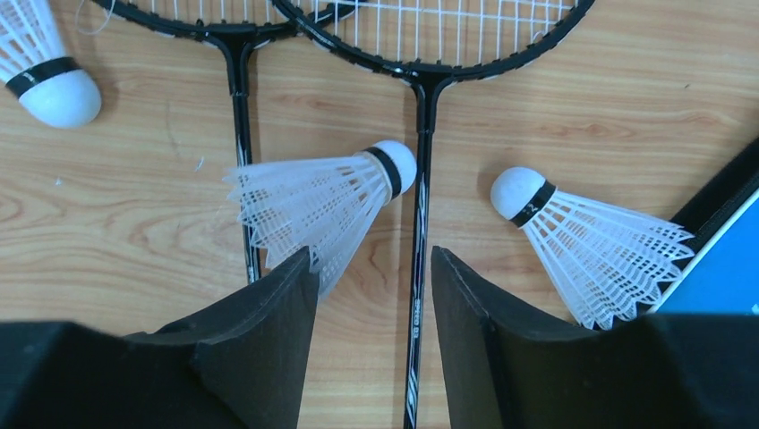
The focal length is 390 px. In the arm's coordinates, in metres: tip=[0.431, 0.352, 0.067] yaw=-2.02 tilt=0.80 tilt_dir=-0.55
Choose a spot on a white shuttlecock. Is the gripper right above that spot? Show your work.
White shuttlecock: at (322, 197)
Where the gripper would land: (358, 252)
Gap right in the image ≈ -0.014 m
Gap up in the image ≈ 0.023 m
Image right, in the arm's axes = (cos(yaw), sin(yaw)) = (cos(-2.02), sin(-2.02)) = (-0.434, -0.901)
Image up, in the arm's axes = (-sin(yaw), cos(yaw)) = (0.901, -0.434)
Move = gap right · image right + gap up · image up = -0.014 · (-0.434, -0.901) + 0.023 · (0.901, -0.434) = (0.027, 0.003) m
Target = tip + move = (0.431, 0.352) + (0.027, 0.003) = (0.458, 0.355) m
Distance to move = √(0.027² + 0.003²) = 0.027 m
Lined up (within 0.02 m)? 0.027 ≥ 0.02, so no
